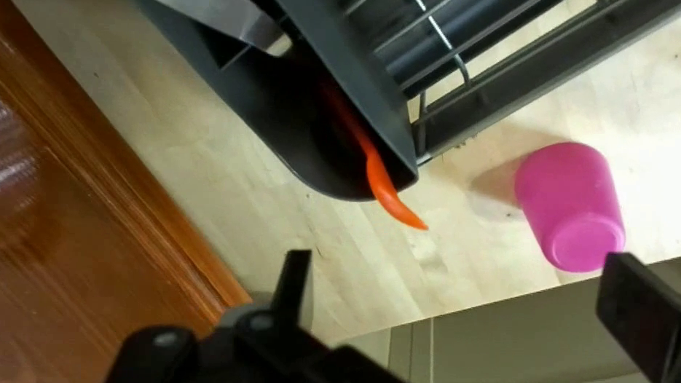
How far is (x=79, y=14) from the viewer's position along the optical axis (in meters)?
0.43

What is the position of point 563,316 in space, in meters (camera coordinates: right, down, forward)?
(0.423, 0.237, 0.995)

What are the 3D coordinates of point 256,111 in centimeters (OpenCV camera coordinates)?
(-4.4, -4.2, 28.2)

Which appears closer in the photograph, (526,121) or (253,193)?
(526,121)

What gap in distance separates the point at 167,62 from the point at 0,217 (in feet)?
0.56

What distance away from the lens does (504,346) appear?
39.66 inches

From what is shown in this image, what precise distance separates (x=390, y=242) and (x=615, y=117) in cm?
21.9

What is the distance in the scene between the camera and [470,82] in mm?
339

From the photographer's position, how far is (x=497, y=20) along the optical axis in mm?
337

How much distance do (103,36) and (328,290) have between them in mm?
314

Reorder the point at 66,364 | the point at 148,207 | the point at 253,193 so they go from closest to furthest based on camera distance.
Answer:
the point at 148,207, the point at 66,364, the point at 253,193

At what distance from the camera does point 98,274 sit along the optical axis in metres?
0.36

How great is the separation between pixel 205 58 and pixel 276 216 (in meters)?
0.26

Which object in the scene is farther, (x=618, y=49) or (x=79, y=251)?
(x=79, y=251)

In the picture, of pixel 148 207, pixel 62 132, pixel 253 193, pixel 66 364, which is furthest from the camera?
pixel 253 193

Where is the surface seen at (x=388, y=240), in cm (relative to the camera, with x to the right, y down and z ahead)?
(4.6, 4.7, 51.0)

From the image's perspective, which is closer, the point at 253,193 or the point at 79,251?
the point at 79,251

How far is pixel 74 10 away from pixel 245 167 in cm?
17.9

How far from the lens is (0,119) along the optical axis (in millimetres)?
301

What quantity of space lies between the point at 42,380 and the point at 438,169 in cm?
37.7

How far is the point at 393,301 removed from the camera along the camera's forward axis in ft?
1.82

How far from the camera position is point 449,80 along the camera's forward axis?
367 millimetres

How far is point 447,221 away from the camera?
0.49 metres
